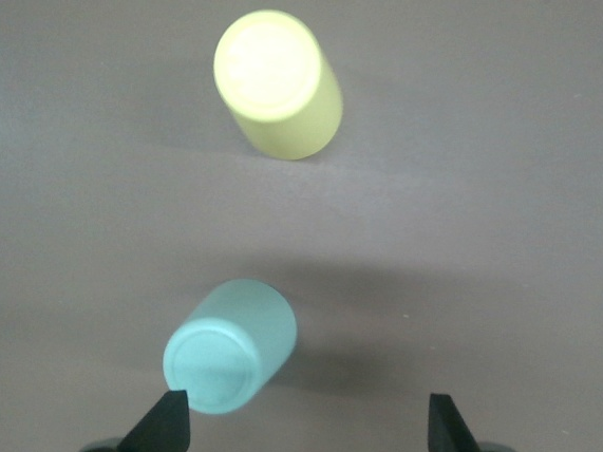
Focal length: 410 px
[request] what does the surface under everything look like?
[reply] it's a plain, smooth grey surface with a few tiny pale specks.
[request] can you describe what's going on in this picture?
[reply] two plastic-looking cups, one pale yellow-green and one light blue, sit apart from each other on a grey surface. the dark tips of a gripper poke in at the bottom edge, with the blue cup near the left one. neither cup is being held.
[request] distance gripper fingertips→the grey-green cup at (231, 349)?
[reply] It measures 7.6 centimeters.
[request] State the lateral offset of the yellow cup at (280, 83) with respect to the gripper tips.
[reply] About 2.0 centimeters to the left.
[request] From this vantage point, how far off is the yellow cup at (280, 83)?
[reply] About 21.3 centimeters.
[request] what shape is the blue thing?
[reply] it's roughly a cylinder with a round, flat end.
